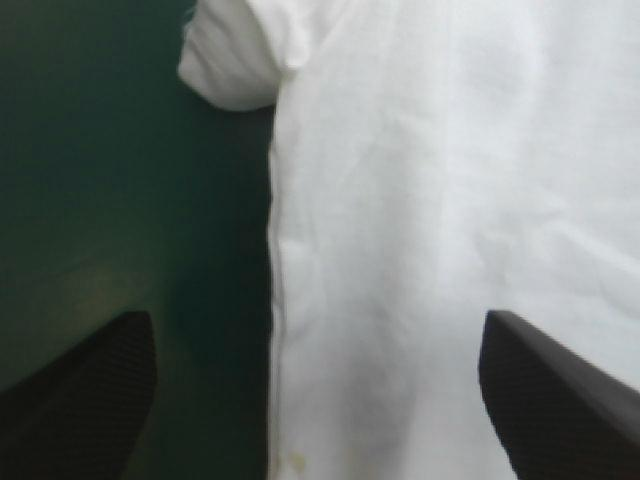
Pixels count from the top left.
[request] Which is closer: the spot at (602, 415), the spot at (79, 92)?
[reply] The spot at (602, 415)
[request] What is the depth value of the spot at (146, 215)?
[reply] 14.0 cm
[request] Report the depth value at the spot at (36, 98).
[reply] 13.8 cm
